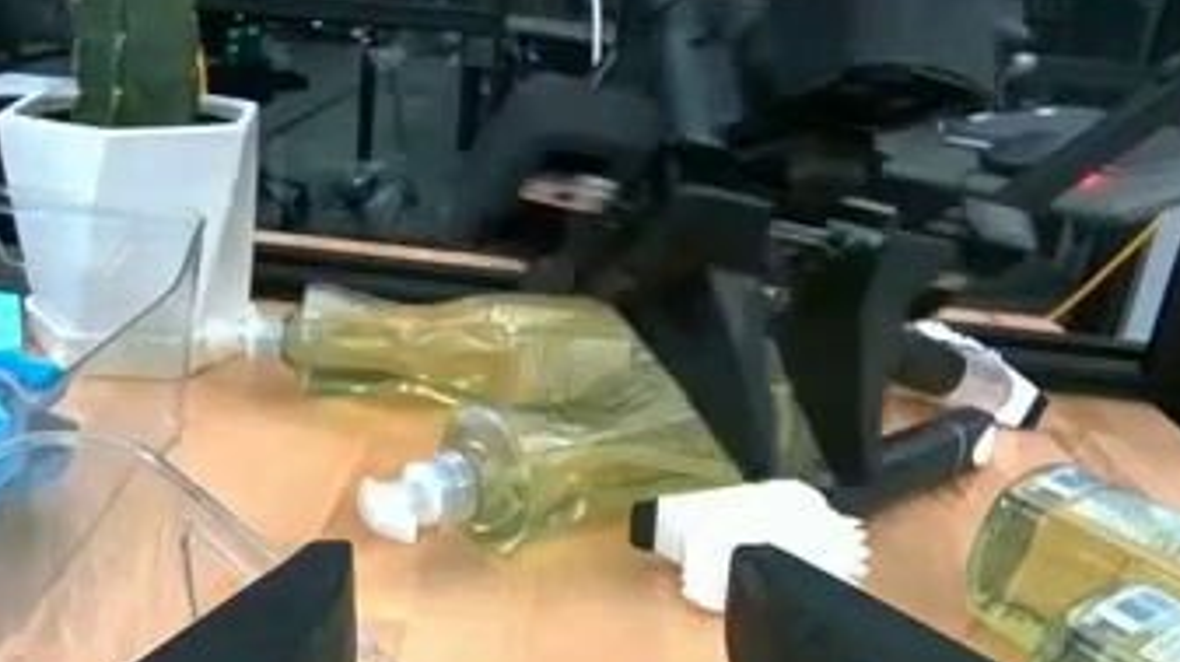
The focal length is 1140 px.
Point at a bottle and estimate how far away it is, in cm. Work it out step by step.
Pixel: (509, 348)
Endpoints: (444, 402), (448, 304)
Span in pixels = √((448 - 444)² + (402 - 304)²) = 98 px
True span ≈ 5.3 cm
Depth = focal length · true span / span in pixels = 1140 · 5.3 / 98 = 61.7 cm
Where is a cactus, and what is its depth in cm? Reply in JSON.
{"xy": [120, 54], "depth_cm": 57.9}
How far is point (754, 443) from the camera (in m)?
0.320
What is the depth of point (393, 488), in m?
0.477
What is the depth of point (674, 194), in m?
0.313
